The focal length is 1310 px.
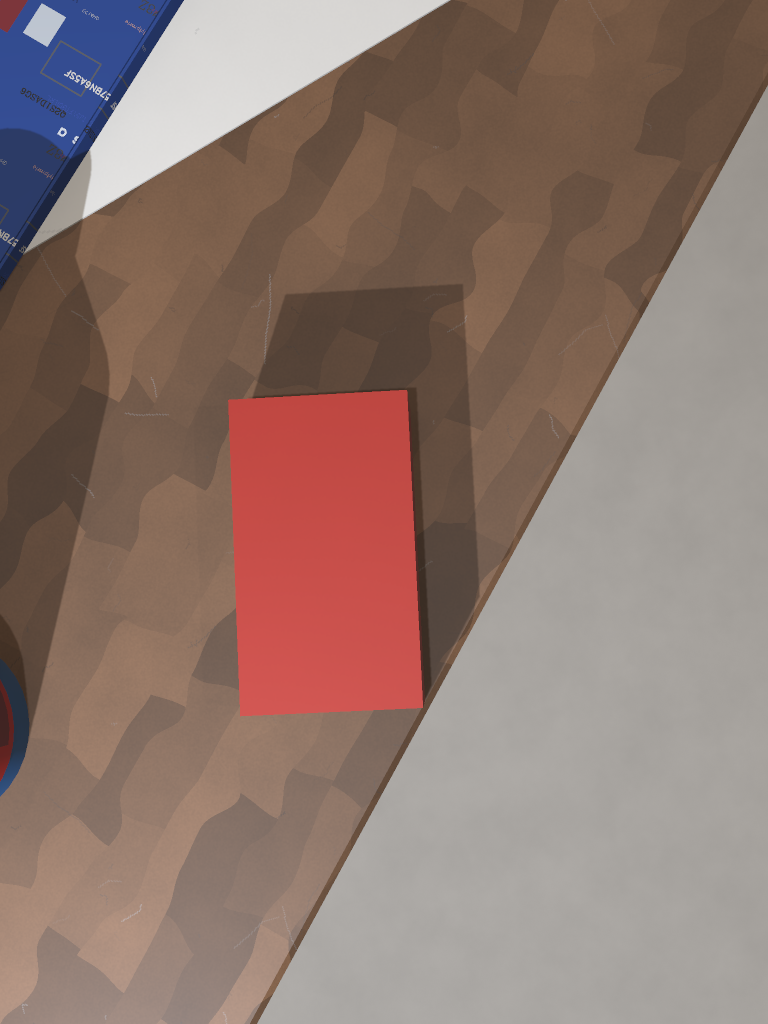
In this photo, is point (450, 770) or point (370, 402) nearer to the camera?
point (370, 402)

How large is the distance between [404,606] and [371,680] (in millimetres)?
23

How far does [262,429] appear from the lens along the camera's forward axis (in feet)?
1.252

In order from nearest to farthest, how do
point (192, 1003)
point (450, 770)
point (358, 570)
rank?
point (358, 570) < point (192, 1003) < point (450, 770)

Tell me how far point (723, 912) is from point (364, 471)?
1053 mm

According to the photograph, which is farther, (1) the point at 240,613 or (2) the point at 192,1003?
(2) the point at 192,1003

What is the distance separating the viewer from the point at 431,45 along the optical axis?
1.391 ft

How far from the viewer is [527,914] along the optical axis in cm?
129.7

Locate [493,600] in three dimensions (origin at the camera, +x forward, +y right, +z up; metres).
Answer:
(1.326, 0.111, -0.090)

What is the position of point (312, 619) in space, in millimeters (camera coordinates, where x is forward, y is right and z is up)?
(376, -21, -31)

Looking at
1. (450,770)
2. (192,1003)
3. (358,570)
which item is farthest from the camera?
(450,770)

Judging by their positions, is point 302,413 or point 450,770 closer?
point 302,413

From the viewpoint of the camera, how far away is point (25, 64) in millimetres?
419

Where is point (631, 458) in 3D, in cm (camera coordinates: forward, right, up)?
(133.1, 25.2, 5.4)

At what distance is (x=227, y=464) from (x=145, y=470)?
0.026 meters

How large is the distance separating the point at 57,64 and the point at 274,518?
0.547 feet

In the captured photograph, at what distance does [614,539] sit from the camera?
1325mm

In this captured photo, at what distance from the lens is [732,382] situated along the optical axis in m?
1.333

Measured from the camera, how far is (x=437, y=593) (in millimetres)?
409

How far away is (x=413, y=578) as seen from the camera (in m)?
0.376

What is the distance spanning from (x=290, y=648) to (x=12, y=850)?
0.380 ft

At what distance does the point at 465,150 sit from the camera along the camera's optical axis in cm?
42.1

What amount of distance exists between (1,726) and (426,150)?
222 mm
